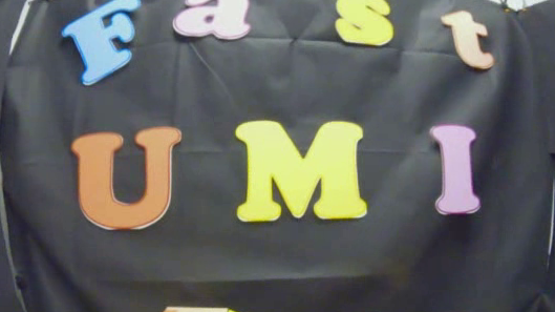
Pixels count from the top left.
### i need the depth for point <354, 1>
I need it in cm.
111.3

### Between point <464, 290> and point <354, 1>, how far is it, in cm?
119.4

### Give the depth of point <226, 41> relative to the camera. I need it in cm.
104.5

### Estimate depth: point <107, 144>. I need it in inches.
37.5

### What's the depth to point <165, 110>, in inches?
38.8

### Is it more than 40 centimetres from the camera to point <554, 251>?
yep

